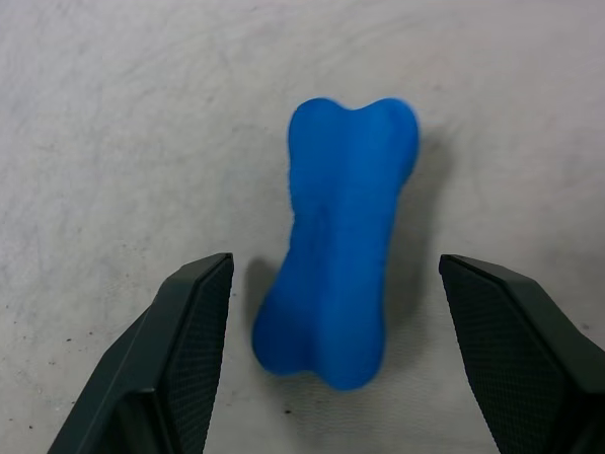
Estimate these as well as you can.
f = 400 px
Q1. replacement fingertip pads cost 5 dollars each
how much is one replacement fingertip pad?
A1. One replacement pad costs 5 dollars.

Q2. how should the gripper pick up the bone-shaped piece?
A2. pinch it gently across its narrow middle

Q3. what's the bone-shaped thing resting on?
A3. a pale, speckled surface

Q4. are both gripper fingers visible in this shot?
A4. Yes, one shows at each side near the bottom.

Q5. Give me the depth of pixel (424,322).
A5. 4.1 in

